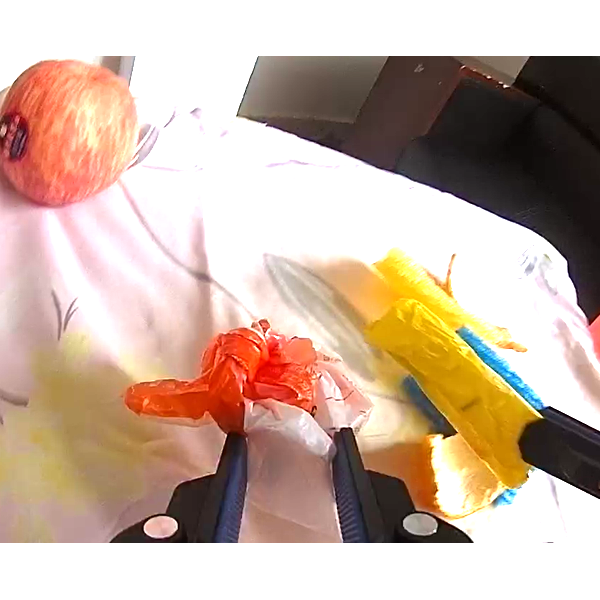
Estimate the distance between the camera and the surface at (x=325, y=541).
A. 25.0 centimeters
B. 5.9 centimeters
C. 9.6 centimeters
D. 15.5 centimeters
D.
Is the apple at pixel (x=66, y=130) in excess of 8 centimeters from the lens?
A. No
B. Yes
B.
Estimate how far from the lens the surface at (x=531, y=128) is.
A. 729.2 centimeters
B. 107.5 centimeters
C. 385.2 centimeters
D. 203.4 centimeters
B.
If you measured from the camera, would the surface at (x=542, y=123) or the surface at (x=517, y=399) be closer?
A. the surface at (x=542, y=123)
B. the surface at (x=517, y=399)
B.
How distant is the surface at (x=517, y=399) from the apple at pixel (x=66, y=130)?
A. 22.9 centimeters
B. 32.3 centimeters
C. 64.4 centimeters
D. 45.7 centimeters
A.
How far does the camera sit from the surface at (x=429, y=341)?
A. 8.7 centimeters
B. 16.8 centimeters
B.
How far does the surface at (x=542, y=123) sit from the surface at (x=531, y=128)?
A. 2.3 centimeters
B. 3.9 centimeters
B.
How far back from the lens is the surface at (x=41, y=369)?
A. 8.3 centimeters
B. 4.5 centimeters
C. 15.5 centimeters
C.
